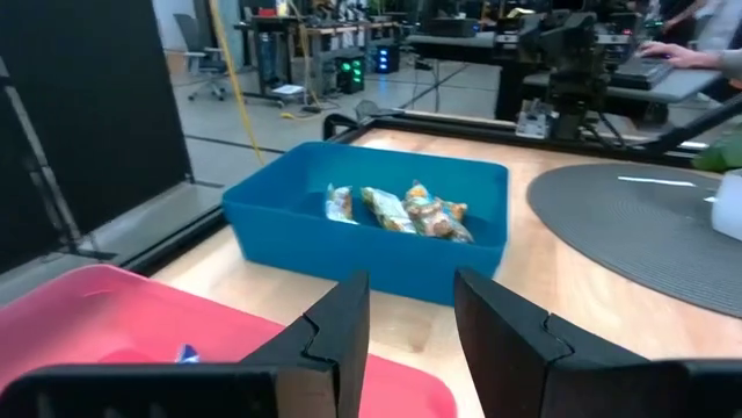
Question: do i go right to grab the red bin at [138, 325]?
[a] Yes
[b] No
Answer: [b] No

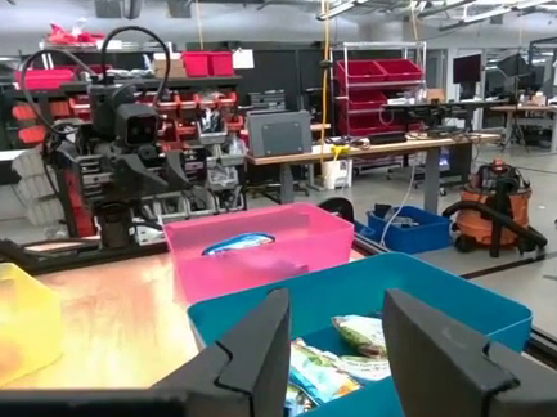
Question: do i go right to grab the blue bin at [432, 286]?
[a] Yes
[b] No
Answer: [a] Yes

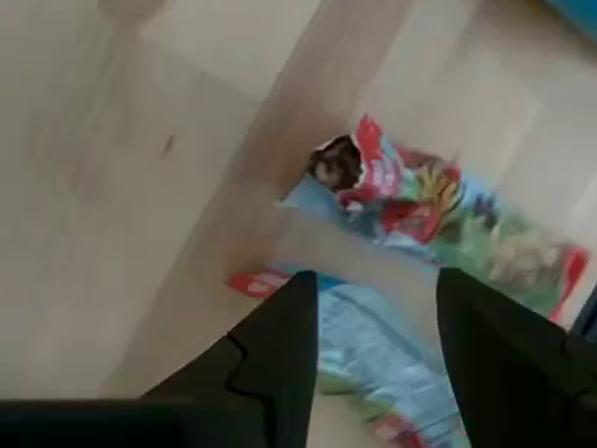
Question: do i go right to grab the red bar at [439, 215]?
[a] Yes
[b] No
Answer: [a] Yes

